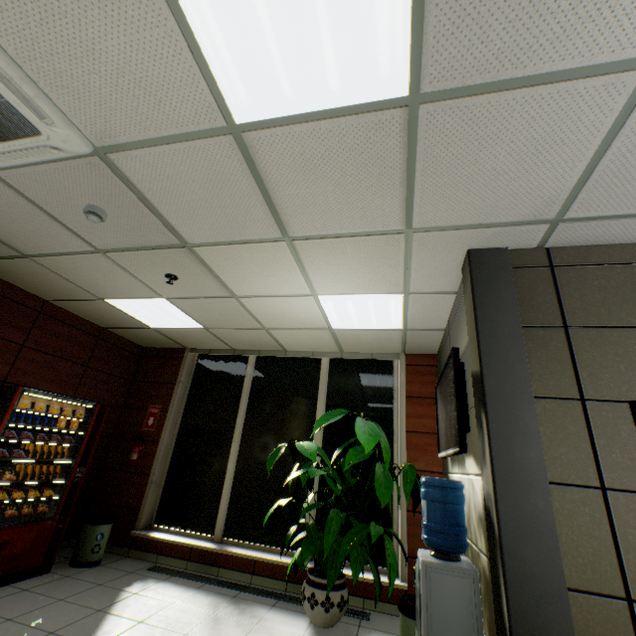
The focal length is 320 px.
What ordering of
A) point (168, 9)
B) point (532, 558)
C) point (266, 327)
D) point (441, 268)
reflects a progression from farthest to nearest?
point (266, 327) > point (441, 268) > point (532, 558) > point (168, 9)

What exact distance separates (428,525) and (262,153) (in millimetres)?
2753

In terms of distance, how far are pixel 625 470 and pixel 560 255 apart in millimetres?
1487

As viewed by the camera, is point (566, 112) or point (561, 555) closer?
point (566, 112)

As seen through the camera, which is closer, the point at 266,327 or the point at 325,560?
the point at 325,560

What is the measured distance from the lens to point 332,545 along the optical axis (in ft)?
11.7

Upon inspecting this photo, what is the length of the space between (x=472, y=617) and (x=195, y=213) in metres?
3.36

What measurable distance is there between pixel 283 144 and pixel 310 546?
3821 mm

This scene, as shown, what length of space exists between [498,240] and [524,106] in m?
1.08

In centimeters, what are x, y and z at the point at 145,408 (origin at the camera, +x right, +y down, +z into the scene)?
(-312, 165, 576)

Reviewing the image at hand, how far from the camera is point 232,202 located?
239cm

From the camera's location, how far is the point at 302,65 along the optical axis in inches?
59.5

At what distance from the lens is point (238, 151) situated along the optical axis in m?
1.98

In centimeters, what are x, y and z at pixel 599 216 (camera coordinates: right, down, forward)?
(193, -70, 218)

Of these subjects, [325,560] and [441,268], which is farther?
[325,560]

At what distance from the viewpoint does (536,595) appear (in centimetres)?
167

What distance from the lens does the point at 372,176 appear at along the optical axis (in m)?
2.05

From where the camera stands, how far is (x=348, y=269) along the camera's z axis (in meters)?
3.07

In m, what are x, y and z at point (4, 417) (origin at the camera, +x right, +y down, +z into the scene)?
(-3.39, 1.08, 3.44)

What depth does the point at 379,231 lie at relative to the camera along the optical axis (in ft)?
8.33

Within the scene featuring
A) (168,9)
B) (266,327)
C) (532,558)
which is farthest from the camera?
(266,327)

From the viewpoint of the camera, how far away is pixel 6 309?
412cm

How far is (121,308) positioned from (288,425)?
10.1 feet
